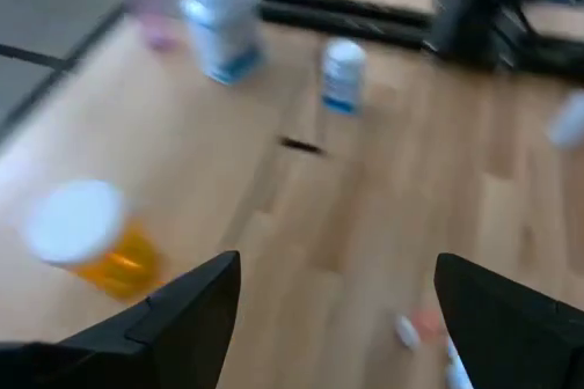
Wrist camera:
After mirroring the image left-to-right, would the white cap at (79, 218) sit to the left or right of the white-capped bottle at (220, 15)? Right
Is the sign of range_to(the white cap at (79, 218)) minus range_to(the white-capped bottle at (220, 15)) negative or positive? Negative
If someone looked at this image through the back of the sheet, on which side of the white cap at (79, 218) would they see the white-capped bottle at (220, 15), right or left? Left
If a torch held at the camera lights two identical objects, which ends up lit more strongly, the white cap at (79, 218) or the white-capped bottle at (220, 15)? The white cap
